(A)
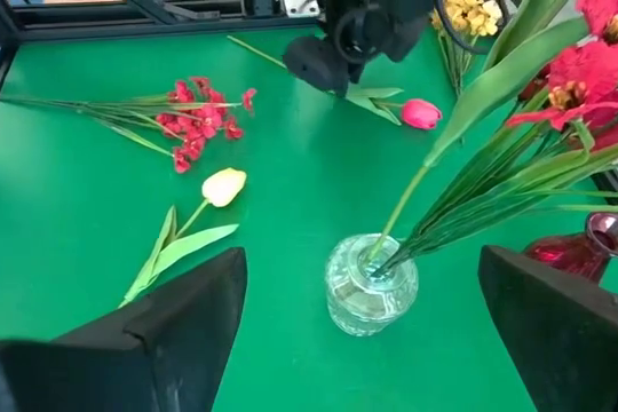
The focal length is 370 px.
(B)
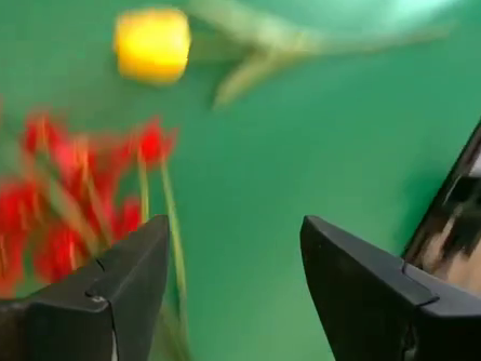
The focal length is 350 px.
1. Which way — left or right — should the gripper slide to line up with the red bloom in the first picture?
right
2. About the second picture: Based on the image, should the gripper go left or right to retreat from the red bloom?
right
